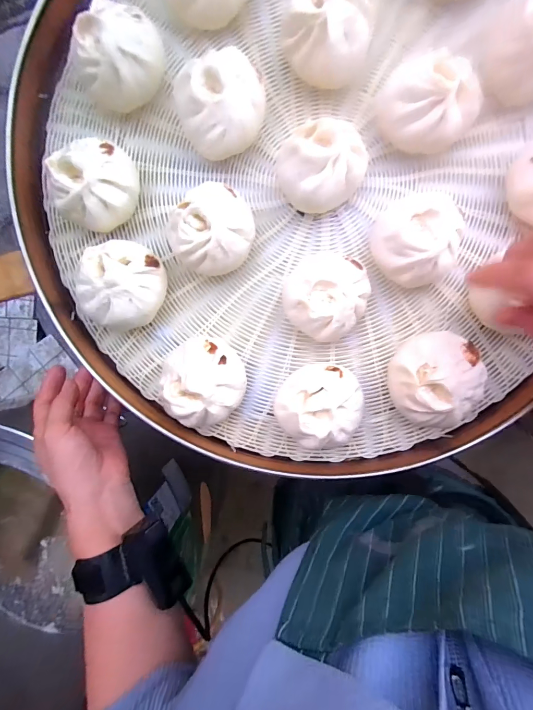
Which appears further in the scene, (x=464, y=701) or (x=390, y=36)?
(x=390, y=36)

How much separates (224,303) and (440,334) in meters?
0.179

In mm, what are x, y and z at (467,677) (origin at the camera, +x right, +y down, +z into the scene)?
(88, 142, 155)

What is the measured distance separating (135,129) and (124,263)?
0.131 meters

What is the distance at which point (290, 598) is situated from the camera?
8.10 inches

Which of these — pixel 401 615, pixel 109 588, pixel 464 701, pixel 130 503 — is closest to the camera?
pixel 464 701

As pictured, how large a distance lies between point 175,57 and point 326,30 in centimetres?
12.8

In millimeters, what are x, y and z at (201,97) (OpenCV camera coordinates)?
(-47, -183, 251)

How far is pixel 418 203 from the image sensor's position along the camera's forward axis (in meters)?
0.267

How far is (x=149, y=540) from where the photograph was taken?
284mm

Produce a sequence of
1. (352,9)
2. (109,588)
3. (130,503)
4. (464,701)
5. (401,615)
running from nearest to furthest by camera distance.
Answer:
(464,701)
(401,615)
(352,9)
(109,588)
(130,503)

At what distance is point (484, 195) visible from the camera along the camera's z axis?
29.2 centimetres

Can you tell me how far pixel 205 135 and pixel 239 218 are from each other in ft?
0.215

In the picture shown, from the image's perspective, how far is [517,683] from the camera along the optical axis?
14.7cm

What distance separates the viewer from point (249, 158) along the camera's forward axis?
0.986 feet

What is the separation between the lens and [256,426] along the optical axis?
1.042 feet

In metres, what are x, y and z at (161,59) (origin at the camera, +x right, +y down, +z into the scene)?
(-0.083, -0.235, 0.280)

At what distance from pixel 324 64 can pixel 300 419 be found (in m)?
0.268

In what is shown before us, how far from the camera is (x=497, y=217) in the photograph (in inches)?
11.54

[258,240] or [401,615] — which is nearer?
[401,615]

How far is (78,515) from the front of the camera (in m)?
0.297

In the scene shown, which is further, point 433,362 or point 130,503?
point 130,503

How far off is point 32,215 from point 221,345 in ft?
0.640
